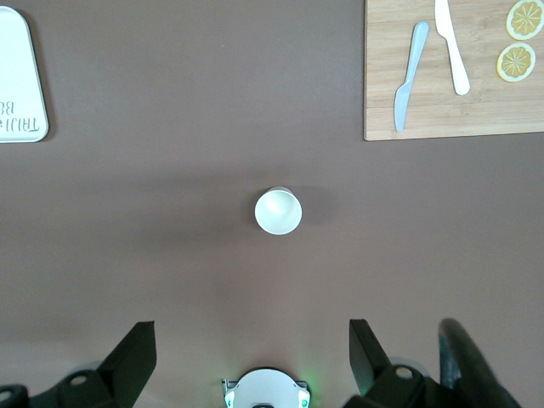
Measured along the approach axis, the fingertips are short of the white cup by 0.433m.
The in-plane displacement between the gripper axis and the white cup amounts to 0.023m to the right and 0.001m up.
